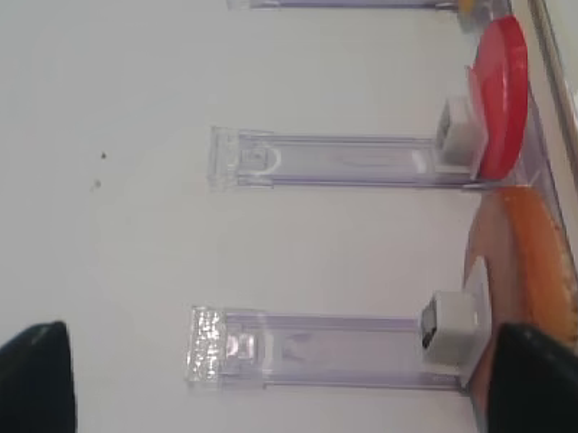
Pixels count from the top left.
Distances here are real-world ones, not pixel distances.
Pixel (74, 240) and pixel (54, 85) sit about 12 cm from each other.
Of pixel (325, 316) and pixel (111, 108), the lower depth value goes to pixel (325, 316).
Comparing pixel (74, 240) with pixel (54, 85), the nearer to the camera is pixel (74, 240).
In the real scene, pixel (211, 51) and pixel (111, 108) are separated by 7 cm, point to point.
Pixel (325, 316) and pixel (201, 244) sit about 7 cm from each other.
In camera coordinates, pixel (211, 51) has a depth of 44 cm.
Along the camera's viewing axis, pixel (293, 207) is 37 cm out.
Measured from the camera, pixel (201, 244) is 36 cm away.
